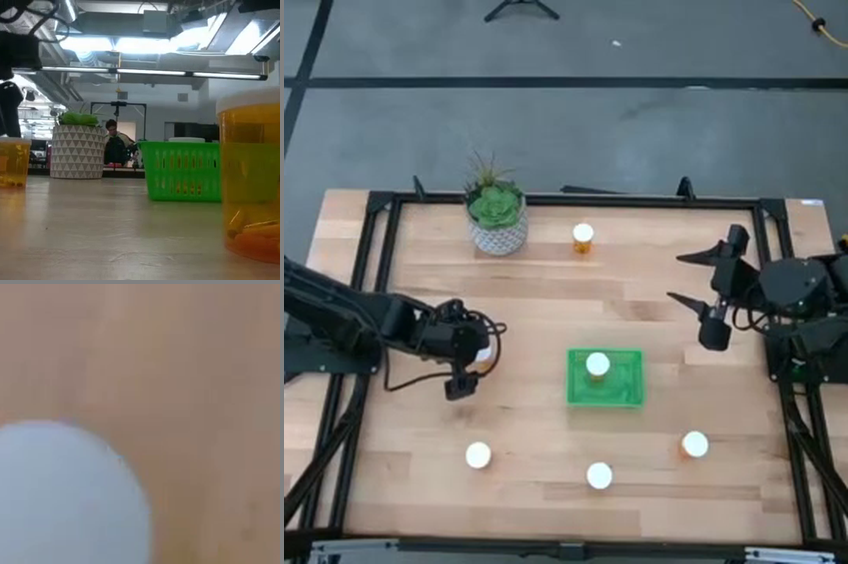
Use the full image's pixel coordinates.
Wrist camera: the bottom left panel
Of the two, point [50, 310] and point [26, 532], which is closest to the camera?
point [26, 532]

Work out how far the cap @ [38, 537] is from point [265, 304]. (Unit: millimetres)
about 123 millimetres

How far away from the viewer does the cap @ [38, 537] sit? (Unit: millimetres)
about 106 millimetres

How far off is point [256, 473] from whoever took this picture? (Unit: millimetres)
about 185 millimetres

